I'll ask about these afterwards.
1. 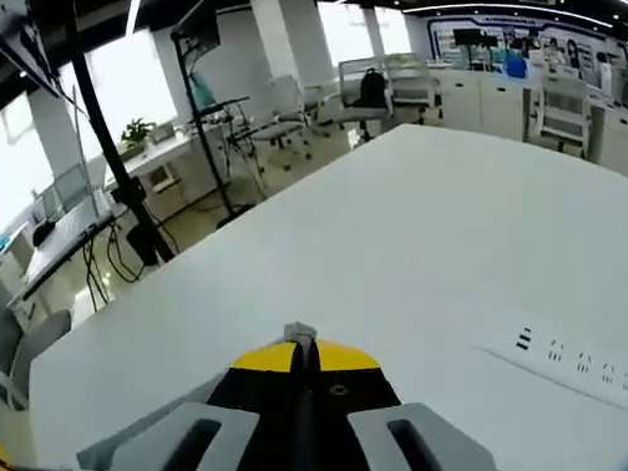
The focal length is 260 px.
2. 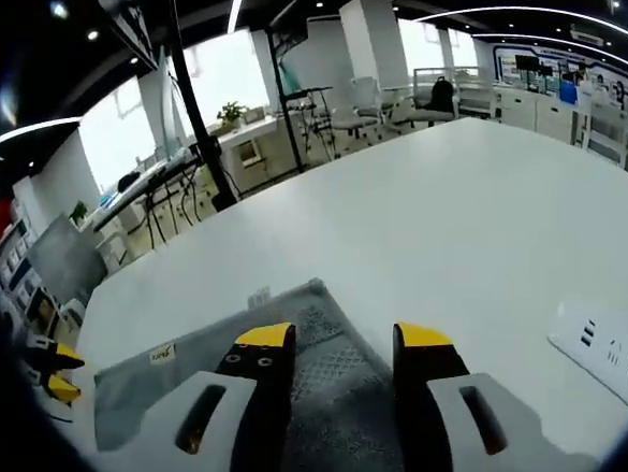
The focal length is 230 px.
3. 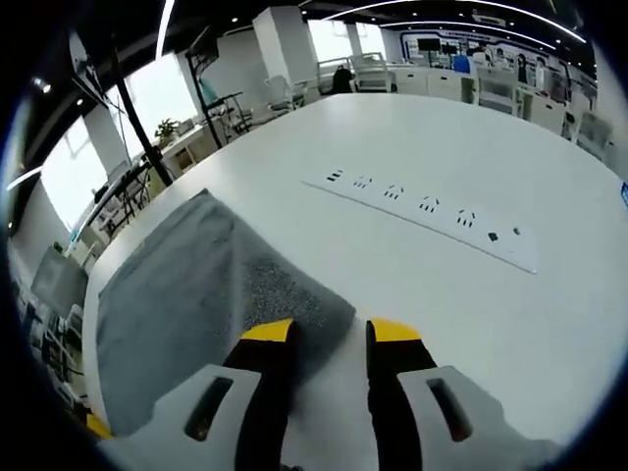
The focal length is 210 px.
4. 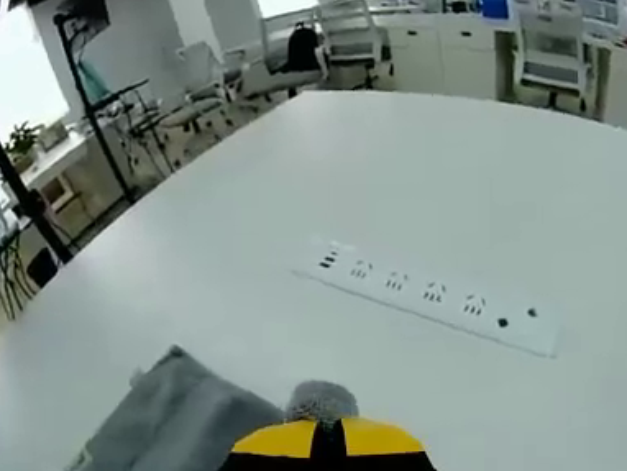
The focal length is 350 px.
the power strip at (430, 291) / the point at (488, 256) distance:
8.2 cm.
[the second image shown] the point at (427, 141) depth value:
43.3 cm.
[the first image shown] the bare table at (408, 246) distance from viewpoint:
33.4 cm.
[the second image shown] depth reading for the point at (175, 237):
38.3 cm.
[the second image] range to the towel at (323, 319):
17.0 cm.
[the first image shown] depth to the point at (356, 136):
316.8 cm.
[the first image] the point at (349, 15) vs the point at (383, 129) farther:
The point at (349, 15).
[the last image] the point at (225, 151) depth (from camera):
74.9 cm.
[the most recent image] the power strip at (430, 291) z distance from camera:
32.6 cm.
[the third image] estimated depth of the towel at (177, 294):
17.8 cm.
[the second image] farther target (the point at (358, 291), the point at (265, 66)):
The point at (265, 66).
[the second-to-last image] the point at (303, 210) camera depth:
23.0 cm.
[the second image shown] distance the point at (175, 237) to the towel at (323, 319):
35.4 cm.
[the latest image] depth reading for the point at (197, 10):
340.2 cm.
